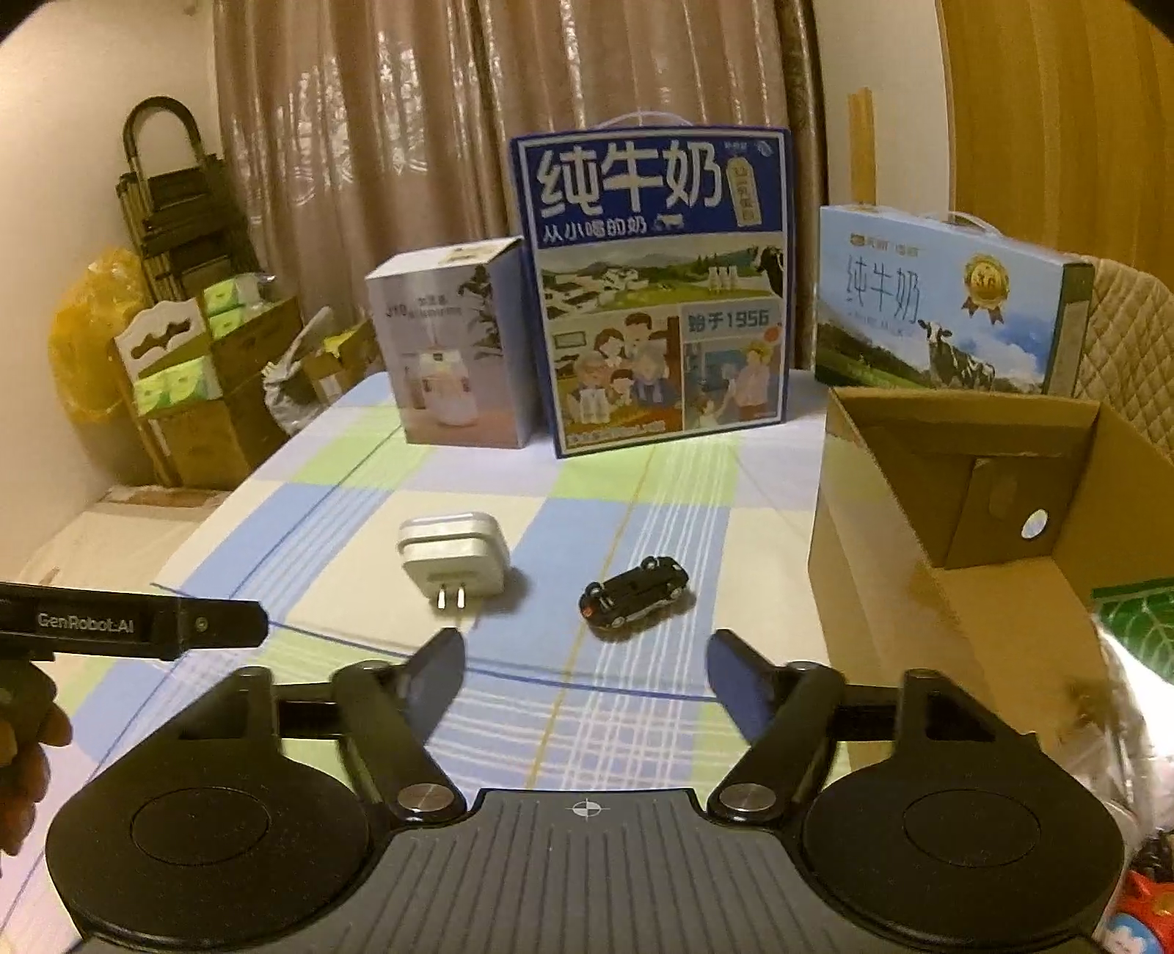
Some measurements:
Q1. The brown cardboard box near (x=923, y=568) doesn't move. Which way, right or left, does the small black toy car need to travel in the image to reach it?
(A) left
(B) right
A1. B

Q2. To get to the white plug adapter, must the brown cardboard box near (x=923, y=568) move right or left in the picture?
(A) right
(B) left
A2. B

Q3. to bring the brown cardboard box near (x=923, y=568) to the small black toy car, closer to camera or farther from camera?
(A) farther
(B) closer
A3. A

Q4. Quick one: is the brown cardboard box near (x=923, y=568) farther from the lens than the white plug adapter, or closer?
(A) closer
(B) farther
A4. A

